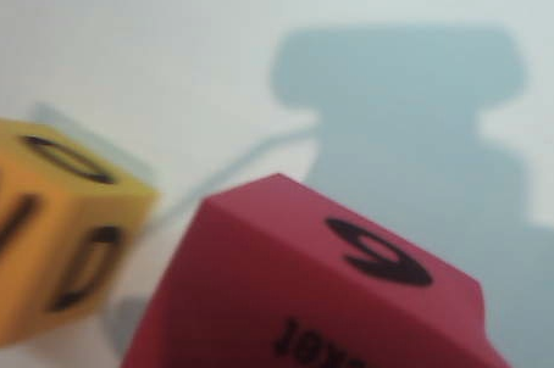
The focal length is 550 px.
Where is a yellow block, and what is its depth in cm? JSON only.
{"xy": [53, 215], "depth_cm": 15.4}
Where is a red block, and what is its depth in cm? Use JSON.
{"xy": [300, 327], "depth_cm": 7.2}
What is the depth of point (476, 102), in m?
0.182
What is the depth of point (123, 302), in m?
0.199
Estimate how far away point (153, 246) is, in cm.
19.8
